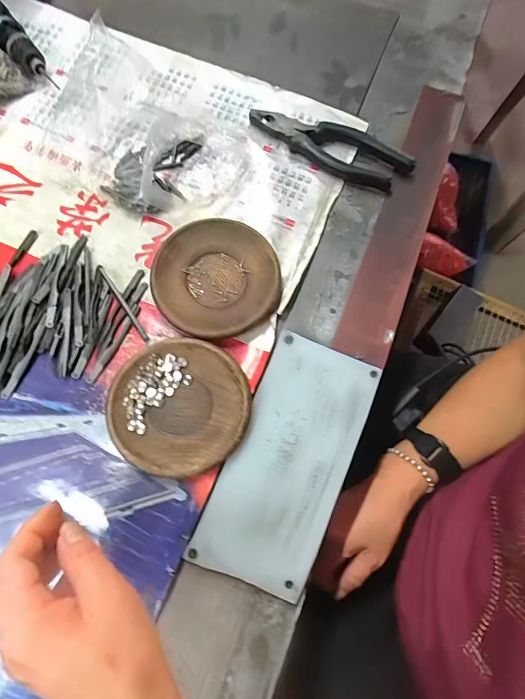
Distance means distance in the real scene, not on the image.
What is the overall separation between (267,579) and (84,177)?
1.319ft

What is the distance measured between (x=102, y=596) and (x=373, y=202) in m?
0.392

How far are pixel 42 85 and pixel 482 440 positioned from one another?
0.585 meters

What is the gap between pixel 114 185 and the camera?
0.387m

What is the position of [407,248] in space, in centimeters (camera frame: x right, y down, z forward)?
(14.2, -9.9, 38.1)

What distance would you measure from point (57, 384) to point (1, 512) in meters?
0.108

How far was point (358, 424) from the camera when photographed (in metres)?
0.328

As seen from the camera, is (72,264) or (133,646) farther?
(72,264)

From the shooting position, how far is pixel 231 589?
29.9 centimetres

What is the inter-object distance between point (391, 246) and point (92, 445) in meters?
0.329

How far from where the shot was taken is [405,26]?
1.579 ft

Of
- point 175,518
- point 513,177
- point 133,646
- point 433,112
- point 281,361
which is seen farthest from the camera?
point 513,177

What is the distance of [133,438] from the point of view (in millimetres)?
315

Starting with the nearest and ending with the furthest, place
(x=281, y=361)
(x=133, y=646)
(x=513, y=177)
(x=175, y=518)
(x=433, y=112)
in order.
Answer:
(x=133, y=646) → (x=175, y=518) → (x=281, y=361) → (x=433, y=112) → (x=513, y=177)

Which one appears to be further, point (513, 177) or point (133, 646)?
point (513, 177)

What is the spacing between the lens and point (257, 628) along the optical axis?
0.965ft

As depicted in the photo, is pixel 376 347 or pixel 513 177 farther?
pixel 513 177

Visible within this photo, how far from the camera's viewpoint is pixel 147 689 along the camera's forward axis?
0.193 m

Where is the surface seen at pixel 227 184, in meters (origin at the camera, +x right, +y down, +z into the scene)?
(-0.035, -0.165, 0.388)

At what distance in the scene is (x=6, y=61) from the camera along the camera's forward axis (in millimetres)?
399

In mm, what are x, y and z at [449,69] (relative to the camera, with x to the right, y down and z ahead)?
(215, -323, 447)

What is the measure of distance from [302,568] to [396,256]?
0.291m

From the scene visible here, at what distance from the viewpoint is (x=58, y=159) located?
394 mm
